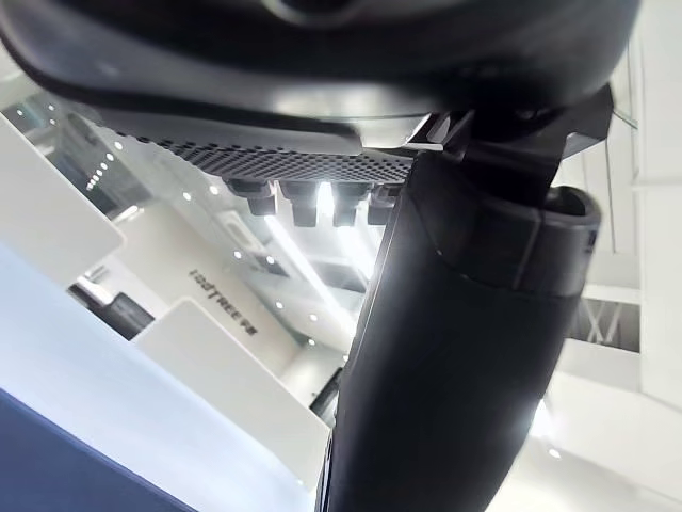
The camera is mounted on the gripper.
> Give me the depth of the spot at pixel [206, 37].
0.036 m
> How far away from the viewer does the spot at pixel [490, 347] sit?
0.048 m
> How far does the spot at pixel [448, 461] lie from the point of view of this shot?
0.053 m
